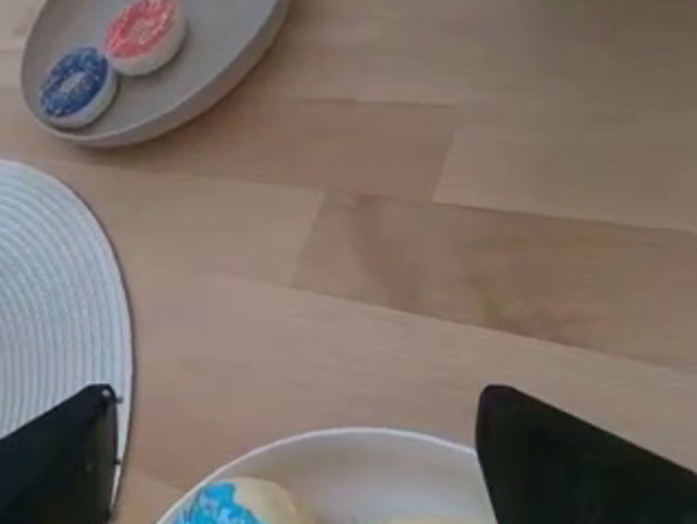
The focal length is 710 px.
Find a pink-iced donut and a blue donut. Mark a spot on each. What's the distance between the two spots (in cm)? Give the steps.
Pink-iced donut: pixel (145, 36), depth: about 39.3 cm
Blue donut: pixel (82, 71), depth: about 41.2 cm
Offset across the image: about 4.2 cm
Depth offset = 41.2 - 39.3 = 1.9 cm
Total distance = sqrt(offset across the image^2 + depth offset^2) = sqrt(4.2^2 + 1.9^2) = 4.6 cm
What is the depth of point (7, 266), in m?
0.395
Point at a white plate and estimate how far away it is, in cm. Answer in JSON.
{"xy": [373, 476], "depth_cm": 23.8}
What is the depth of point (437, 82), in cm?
31.1
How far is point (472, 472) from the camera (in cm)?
21.6
